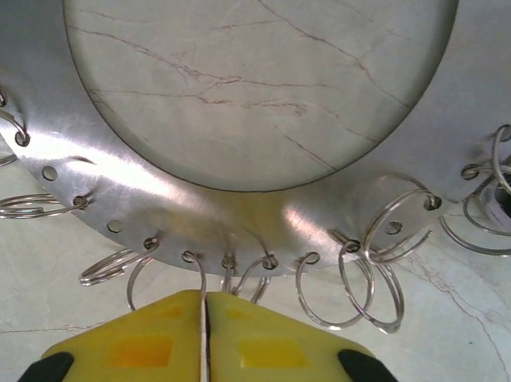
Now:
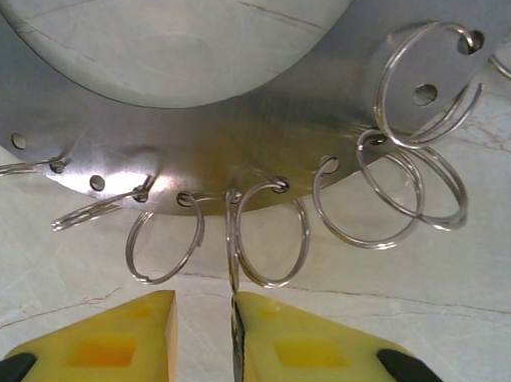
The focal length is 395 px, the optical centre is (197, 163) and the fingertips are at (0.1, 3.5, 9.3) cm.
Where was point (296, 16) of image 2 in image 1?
[322, 158]
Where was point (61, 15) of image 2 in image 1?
[132, 98]
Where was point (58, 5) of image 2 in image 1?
[132, 89]
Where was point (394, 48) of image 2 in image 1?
[387, 194]
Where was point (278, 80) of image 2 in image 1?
[295, 190]
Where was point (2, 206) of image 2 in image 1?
[10, 233]
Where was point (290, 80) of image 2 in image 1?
[303, 193]
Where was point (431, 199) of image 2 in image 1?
[376, 301]
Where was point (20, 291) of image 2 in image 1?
out of view
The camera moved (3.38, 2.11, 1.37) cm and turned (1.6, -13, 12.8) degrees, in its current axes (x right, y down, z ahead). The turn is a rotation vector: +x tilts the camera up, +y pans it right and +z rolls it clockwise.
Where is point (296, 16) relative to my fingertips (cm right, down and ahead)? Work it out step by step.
In image 1: (322, 158)
Lens distortion: small
Corrected for the turn = (322, 158) rotated by (-1.6, 13, -12.8) degrees = (426, 128)
Disparity in x = 426 - 296 = 130 px
Pixels from centre = 426 - 197 = 229 px
Depth = (focal length * move right - pixels from centre * move ahead) / disparity = (395 * 3.38 - 229 * 1.37) / 130 = (1335.1 - 313.73) / 130 = 1021.37 / 130 = 7.9 cm
Right of the camera = (x - centre x) * depth / focal length = (296 - 197) * 7.9 / 395 = 2.0 cm
Down from the camera = (y - centre y) * depth / focal length = (16 - 163) * 7.9 / 395 = -2.9 cm
Offset = (right, down, depth) - fingertips = (2.0, -2.9, 7.9) - (0.1, 3.5, 9.3) = (1.9, -6.4, -1.4) cm
Between the fingers? no
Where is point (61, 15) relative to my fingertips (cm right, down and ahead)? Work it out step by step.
In image 1: (132, 98)
Lens distortion: small
Corrected for the turn = (132, 98) rotated by (-1.6, 13, -12.8) degrees = (210, 116)
Disparity in x = 210 - 61 = 149 px
Pixels from centre = 210 - 197 = 13 px
Depth = (focal length * move right - pixels from centre * move ahead) / disparity = (395 * 3.38 - 13 * 1.37) / 149 = (1335.1 - 17.81) / 149 = 1317.29 / 149 = 8.8 cm
Right of the camera = (x - centre x) * depth / focal length = (61 - 197) * 8.8 / 395 = -3.0 cm
Down from the camera = (y - centre y) * depth / focal length = (15 - 163) * 8.8 / 395 = -3.3 cm
Offset = (right, down, depth) - fingertips = (-3.0, -3.3, 8.8) - (0.1, 3.5, 9.3) = (-3.1, -6.8, -0.5) cm
Between the fingers? no
